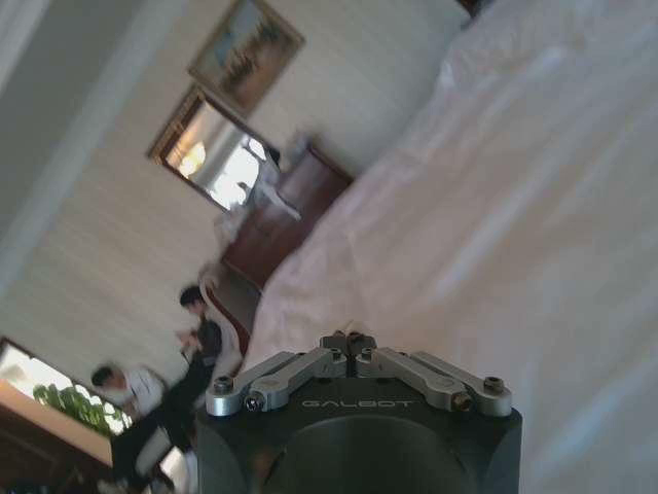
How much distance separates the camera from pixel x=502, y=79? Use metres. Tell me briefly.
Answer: Around 0.8 m.
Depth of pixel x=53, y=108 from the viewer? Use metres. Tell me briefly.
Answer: Approximately 2.9 m.
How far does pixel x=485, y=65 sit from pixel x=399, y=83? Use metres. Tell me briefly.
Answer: roughly 2.4 m
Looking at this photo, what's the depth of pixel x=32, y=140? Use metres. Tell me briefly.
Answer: 2.9 m or so.
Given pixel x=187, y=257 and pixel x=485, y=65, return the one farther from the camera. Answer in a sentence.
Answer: It's pixel x=187, y=257.
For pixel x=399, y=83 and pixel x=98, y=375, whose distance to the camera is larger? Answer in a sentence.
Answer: The more distant is pixel x=98, y=375.
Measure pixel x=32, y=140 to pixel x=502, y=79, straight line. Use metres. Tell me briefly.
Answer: About 3.3 m.
